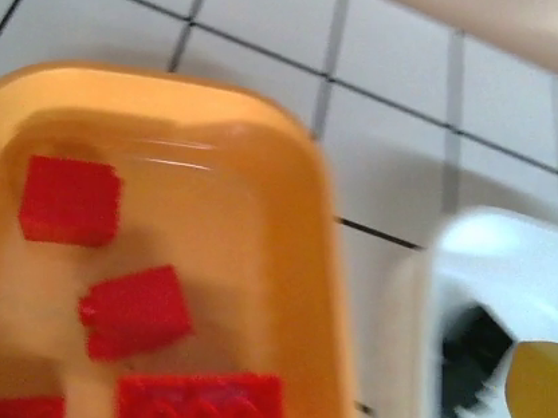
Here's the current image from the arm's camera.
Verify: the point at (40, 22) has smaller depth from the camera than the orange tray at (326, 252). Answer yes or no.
No
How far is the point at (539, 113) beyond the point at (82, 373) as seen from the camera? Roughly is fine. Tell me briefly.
My estimate is 189 mm.
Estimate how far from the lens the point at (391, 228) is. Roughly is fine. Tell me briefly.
The depth is 334 mm.
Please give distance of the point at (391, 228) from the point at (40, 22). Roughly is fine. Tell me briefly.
I get 244 mm.
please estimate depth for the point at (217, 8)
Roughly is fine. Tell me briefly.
Maybe 347 mm.
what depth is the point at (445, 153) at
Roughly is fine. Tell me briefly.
It's about 374 mm away.
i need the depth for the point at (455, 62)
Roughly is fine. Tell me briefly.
The camera is 413 mm from the point at (455, 62).
